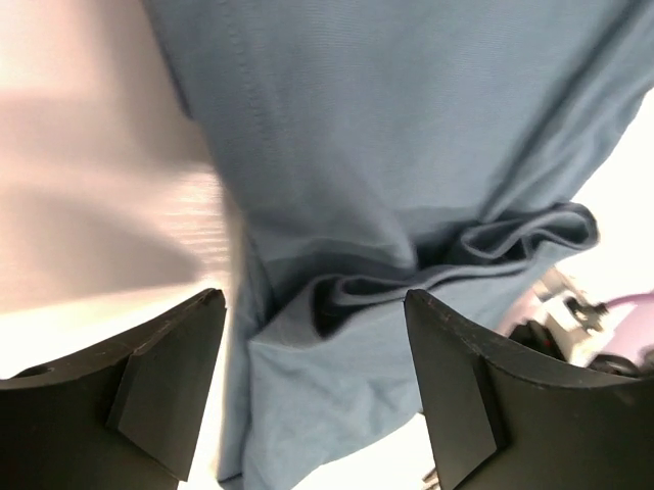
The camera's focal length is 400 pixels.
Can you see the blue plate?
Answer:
No.
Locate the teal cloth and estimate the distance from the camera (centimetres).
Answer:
(388,123), 15.1 centimeters
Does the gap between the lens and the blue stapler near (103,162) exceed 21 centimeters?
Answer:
Not visible.
